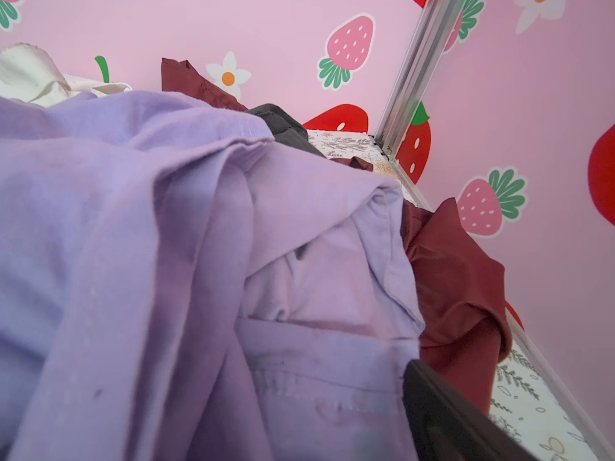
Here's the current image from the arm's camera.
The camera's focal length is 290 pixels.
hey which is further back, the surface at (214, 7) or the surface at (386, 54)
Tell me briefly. The farther one is the surface at (386, 54).
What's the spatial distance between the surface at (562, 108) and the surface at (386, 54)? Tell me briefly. I'd say 231mm.
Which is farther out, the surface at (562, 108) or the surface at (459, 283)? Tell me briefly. That's the surface at (562, 108).
